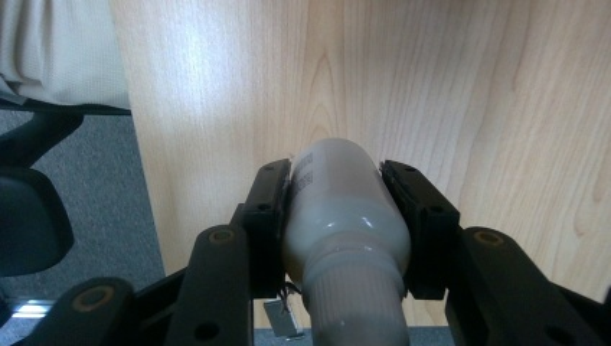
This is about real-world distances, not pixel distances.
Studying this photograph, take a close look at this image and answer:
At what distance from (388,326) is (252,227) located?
1.45 inches

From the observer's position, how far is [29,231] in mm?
226

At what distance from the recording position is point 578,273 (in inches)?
11.21

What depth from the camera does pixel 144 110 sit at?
0.676 feet

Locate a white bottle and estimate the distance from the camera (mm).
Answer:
(346, 216), 72 mm

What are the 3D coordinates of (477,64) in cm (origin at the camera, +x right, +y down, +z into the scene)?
(11.2, -7.0, 20.1)

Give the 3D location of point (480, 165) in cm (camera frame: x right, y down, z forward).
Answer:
(13.1, -0.6, 23.3)

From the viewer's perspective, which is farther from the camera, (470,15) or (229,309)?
(470,15)

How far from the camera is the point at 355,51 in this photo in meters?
0.196

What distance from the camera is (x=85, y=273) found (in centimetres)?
100.3

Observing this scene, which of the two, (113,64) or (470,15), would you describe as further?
(113,64)

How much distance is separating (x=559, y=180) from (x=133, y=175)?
0.913 meters

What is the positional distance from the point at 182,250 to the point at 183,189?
0.186ft

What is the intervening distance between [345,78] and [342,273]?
16.2 cm

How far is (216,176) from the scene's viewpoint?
0.749 feet

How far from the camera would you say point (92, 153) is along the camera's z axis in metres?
0.826

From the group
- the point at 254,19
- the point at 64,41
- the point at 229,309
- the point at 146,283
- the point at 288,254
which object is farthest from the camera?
the point at 146,283

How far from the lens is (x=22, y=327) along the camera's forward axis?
1050mm
